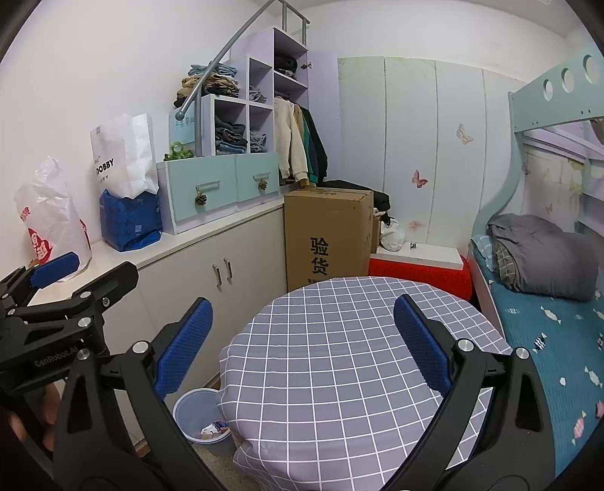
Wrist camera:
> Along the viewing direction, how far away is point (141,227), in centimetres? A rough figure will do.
72
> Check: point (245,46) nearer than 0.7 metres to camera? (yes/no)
No
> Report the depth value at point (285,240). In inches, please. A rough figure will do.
54
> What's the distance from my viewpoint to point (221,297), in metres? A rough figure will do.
0.95
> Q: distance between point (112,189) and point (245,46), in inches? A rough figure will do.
49
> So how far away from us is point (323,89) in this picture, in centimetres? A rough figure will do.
156
